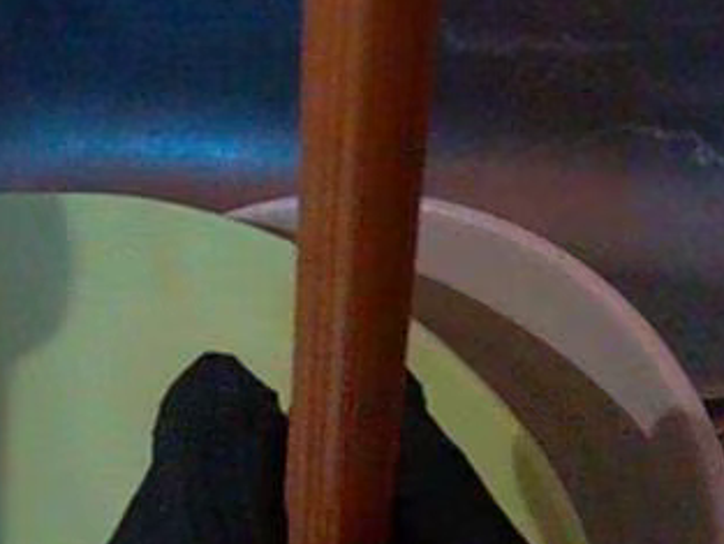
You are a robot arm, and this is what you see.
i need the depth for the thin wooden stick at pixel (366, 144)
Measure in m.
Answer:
0.060 m
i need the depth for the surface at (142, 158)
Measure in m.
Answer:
0.304 m
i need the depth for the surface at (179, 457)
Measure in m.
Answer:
0.073 m
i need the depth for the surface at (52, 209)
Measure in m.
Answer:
0.214 m
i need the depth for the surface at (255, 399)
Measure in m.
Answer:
0.082 m
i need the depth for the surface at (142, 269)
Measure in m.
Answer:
0.201 m
